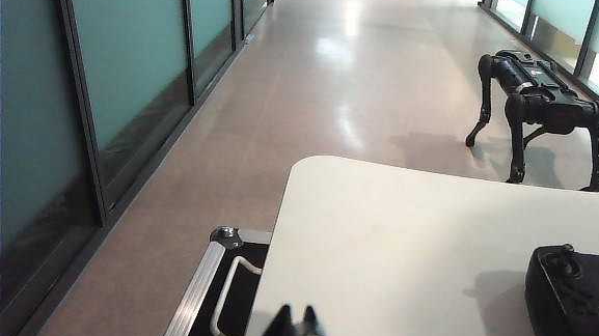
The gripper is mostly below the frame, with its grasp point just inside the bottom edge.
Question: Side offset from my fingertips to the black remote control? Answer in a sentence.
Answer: The left/right gap between the gripper fingers and the black remote control measures 0.206 m to the right.

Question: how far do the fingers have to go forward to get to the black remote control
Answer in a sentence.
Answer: The fingertips would draw level with the black remote control after a forward move of 0.196 m.

